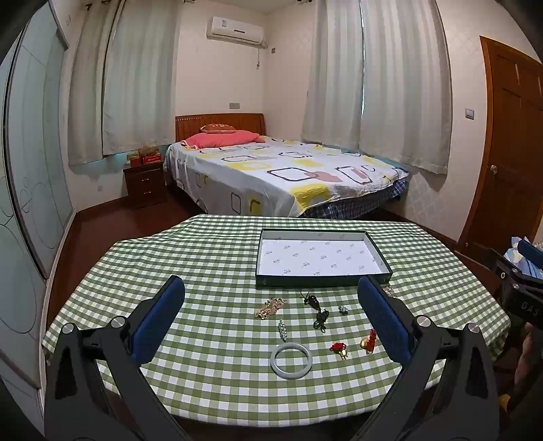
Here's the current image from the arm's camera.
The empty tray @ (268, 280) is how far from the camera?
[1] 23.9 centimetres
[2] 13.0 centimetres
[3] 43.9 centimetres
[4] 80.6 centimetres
3

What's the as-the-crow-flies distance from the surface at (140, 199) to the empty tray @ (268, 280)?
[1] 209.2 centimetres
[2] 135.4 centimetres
1

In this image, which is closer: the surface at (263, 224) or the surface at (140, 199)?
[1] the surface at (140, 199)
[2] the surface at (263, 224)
2

